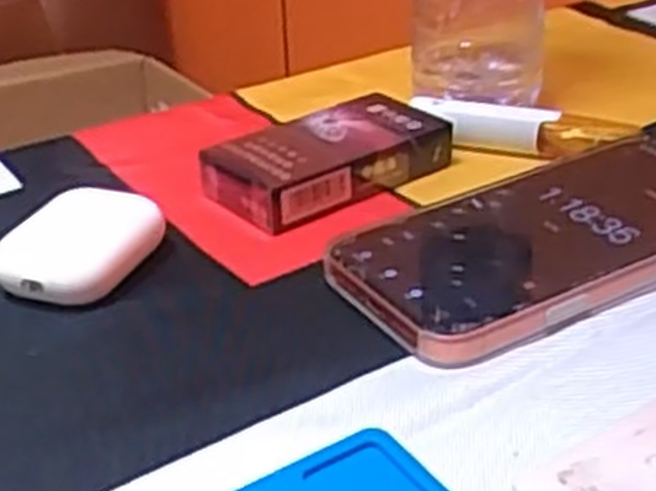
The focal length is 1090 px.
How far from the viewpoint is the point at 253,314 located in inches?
14.90

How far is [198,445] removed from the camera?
1.041 ft

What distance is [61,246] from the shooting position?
38.9 centimetres

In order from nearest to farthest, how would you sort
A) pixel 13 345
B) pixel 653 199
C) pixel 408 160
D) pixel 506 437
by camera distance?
1. pixel 506 437
2. pixel 13 345
3. pixel 653 199
4. pixel 408 160

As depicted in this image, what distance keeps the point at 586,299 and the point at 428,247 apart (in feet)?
0.202

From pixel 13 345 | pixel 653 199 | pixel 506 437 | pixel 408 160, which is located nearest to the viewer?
pixel 506 437

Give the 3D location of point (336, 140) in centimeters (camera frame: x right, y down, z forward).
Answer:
(0.4, -4.4, 45.3)

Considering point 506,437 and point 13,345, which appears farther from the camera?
point 13,345

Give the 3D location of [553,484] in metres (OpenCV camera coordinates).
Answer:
(0.058, 0.062, 0.281)

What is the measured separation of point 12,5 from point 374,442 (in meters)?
1.078

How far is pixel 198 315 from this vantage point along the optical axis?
0.379 m

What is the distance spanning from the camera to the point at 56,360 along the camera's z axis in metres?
0.360

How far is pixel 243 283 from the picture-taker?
1.302ft

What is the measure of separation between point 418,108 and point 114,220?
0.157 metres

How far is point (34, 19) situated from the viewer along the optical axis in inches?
50.78

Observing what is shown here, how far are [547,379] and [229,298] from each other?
0.387ft

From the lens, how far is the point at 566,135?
473 mm

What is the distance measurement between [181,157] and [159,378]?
0.565ft

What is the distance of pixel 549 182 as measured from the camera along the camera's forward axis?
43.3 cm

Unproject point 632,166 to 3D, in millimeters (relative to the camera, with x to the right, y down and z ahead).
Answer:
(125, -33, 441)

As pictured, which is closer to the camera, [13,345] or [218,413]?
[218,413]

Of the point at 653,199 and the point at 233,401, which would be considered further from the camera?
the point at 653,199

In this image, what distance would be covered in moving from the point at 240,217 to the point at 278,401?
124mm
